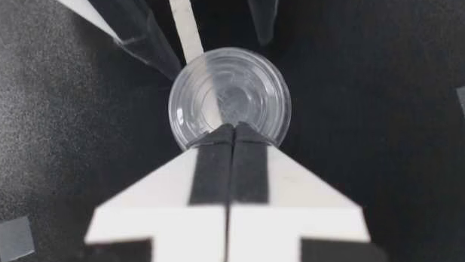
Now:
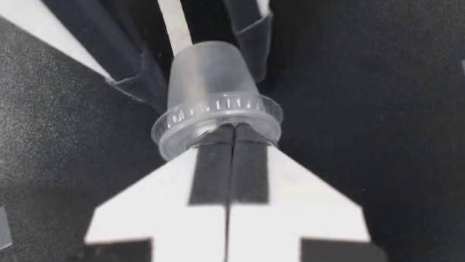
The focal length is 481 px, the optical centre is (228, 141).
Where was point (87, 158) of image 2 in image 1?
[106, 171]
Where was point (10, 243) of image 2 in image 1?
[33, 250]
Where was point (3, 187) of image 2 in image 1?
[27, 197]
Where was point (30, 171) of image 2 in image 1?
[53, 183]
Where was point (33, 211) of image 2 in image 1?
[55, 220]
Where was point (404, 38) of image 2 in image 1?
[404, 67]
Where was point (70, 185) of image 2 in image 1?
[90, 197]
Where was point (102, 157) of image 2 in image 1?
[121, 171]
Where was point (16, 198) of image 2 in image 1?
[39, 208]
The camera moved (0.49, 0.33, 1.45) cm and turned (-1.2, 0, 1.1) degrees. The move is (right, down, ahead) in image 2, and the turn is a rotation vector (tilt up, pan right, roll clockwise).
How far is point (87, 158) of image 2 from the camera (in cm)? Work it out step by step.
Same point in image 1: (106, 171)
Lens distortion: small
Corrected for the turn = (106, 171) rotated by (1.2, 0, -1.1) degrees = (107, 163)
Disparity in x = 107 - 87 = 20 px
Pixels from centre = 107 - 228 = -121 px
Depth = (focal length * move right - pixels from centre * move ahead) / disparity = (481 * 0.49 - (-121) * 1.45) / 20 = (235.69 - (-175.45)) / 20 = 411.14 / 20 = 20.6 cm
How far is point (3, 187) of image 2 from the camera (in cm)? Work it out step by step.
Same point in image 1: (27, 197)
Lens distortion: small
Corrected for the turn = (27, 197) rotated by (1.2, 0, -1.1) degrees = (28, 191)
Disparity in x = 28 - 3 = 25 px
Pixels from centre = 28 - 228 = -200 px
Depth = (focal length * move right - pixels from centre * move ahead) / disparity = (481 * 0.49 - (-200) * 1.45) / 25 = (235.69 - (-290)) / 25 = 525.69 / 25 = 21.0 cm
